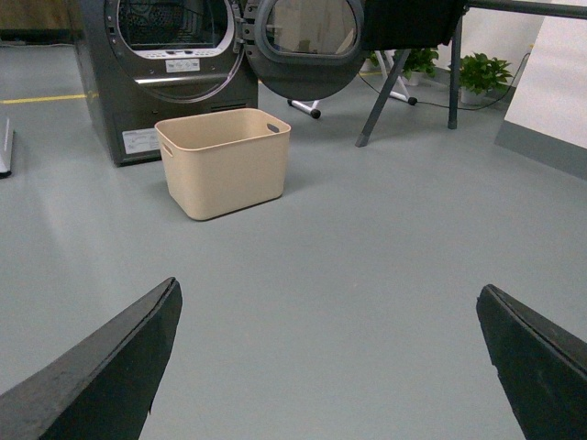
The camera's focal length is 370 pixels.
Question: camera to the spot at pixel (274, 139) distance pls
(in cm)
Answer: 109.6 centimeters.

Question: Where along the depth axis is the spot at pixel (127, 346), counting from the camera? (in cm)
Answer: 7.3 centimeters.

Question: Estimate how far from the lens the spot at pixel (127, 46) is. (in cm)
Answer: 114.8 centimeters.

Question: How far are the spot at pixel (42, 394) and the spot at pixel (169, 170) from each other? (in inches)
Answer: 43.0 inches.

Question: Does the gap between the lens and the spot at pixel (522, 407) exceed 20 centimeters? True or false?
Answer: False.

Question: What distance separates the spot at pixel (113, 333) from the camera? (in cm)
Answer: 7.5 centimeters.

